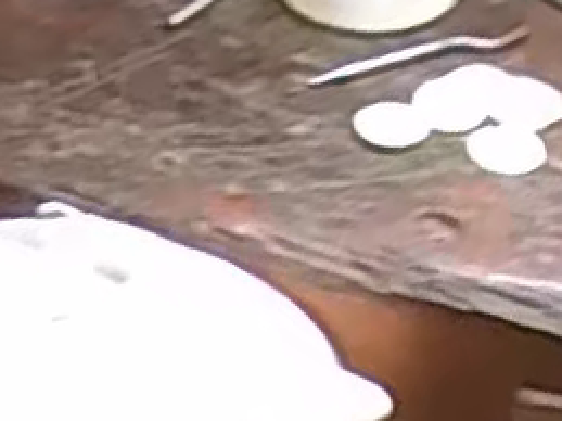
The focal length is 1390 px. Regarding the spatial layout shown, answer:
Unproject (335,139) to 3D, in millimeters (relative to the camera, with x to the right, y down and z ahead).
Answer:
(8, -11, 210)

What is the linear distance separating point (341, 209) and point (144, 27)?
5.6cm

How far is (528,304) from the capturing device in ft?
0.616

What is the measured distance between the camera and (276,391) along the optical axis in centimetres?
18.3

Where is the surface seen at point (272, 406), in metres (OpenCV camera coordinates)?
(-0.001, 0.025, 0.181)

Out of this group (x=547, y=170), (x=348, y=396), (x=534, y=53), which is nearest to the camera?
(x=348, y=396)

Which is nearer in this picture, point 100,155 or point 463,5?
point 100,155

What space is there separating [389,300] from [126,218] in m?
0.039

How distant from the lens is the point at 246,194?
20.1cm

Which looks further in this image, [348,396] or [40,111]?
[40,111]

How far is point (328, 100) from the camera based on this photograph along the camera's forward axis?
0.217m

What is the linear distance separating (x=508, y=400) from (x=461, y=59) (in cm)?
6.1

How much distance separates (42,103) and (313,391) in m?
0.067

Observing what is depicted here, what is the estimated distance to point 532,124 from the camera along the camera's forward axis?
0.702 ft

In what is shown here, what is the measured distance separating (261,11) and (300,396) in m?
0.084

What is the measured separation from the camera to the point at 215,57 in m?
0.228

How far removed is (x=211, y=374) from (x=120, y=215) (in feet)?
0.092

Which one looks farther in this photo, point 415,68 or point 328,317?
point 415,68

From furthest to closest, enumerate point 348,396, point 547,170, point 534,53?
1. point 534,53
2. point 547,170
3. point 348,396

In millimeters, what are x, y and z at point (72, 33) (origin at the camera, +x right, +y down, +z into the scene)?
(-35, -29, 232)

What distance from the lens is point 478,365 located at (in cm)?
19.2

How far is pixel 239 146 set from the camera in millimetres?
209

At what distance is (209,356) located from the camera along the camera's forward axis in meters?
0.186
